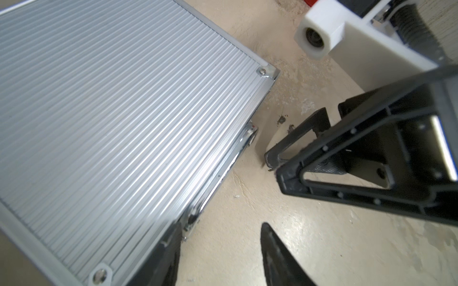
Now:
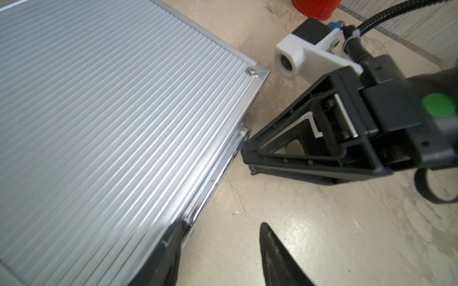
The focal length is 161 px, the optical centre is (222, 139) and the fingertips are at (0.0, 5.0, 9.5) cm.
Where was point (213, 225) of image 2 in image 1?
[215, 206]
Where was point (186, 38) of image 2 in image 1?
[196, 33]
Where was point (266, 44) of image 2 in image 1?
[274, 38]
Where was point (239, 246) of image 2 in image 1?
[239, 227]
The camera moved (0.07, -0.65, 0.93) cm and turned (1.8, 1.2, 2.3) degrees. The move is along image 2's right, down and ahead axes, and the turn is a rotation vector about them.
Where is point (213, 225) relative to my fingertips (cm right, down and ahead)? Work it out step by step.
Match in image 1: (215, 206)
Lens distortion: small, but non-square pixels can throw off triangulation
Depth ≈ 14.7 cm
Right of the camera ≈ -0.8 cm
Down from the camera ≈ 7.4 cm
Offset = (right, down, depth) - fingertips = (-0.8, 7.4, 14.7) - (0.0, 5.0, 9.5) = (-0.8, 2.4, 5.2) cm
Between the fingers? no
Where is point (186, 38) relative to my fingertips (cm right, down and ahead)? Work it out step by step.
Match in image 1: (196, 33)
Lens distortion: small
Without the rotation = (196, 33) rotated by (-1.8, -1.2, -2.3) degrees = (189, 41)
Parallax in x = 189 - 186 = 3 px, too small to triangulate
Depth ≈ 14.8 cm
Right of the camera ≈ -3.3 cm
Down from the camera ≈ -8.7 cm
Offset = (right, down, depth) - fingertips = (-3.3, -8.7, 14.8) - (0.0, 5.0, 9.5) = (-3.3, -13.7, 5.3) cm
Between the fingers? no
